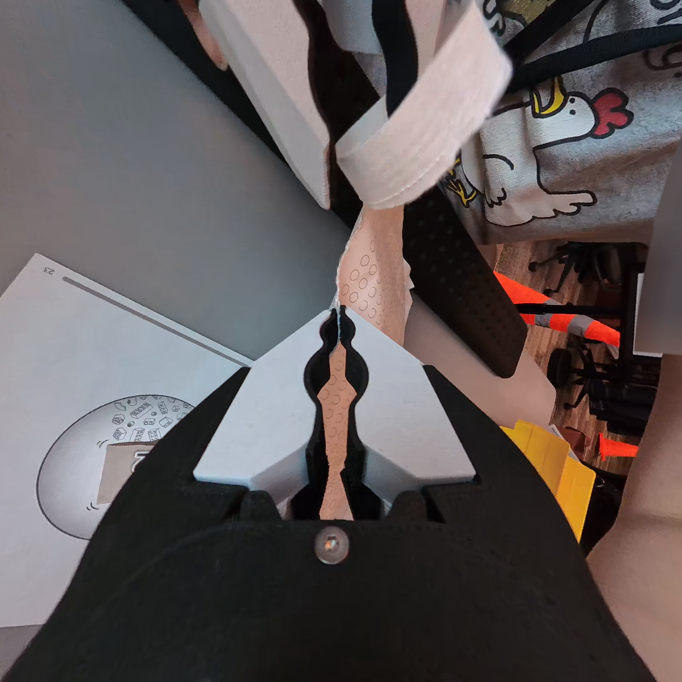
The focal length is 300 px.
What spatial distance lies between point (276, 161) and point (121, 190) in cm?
10.2

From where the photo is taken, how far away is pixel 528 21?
20.0cm

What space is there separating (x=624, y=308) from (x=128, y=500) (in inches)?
38.97

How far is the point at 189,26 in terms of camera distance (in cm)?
15.8

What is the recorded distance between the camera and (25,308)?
146mm

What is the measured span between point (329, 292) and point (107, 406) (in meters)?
0.171

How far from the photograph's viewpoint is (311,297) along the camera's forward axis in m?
0.247

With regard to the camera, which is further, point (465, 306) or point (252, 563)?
point (465, 306)

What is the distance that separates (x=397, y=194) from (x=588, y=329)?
136.3 centimetres

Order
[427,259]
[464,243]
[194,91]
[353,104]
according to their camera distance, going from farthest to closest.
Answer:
[464,243], [427,259], [353,104], [194,91]

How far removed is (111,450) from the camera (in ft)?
0.573

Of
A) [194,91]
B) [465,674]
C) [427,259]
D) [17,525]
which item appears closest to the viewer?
[465,674]

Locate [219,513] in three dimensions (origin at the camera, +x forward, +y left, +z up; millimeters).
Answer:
(59, 24, -34)

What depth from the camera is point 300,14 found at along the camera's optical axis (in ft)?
0.256

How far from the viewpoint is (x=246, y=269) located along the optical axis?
0.691ft

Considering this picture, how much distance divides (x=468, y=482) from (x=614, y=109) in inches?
11.26

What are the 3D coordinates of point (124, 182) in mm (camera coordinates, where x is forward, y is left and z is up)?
(163, 119, 88)

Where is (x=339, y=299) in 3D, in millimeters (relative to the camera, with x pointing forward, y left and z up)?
(148, 0, 21)

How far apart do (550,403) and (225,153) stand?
75.5cm

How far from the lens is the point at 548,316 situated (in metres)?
1.231

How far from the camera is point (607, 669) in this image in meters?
0.041

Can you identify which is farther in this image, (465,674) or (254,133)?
(254,133)

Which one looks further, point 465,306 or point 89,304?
point 465,306
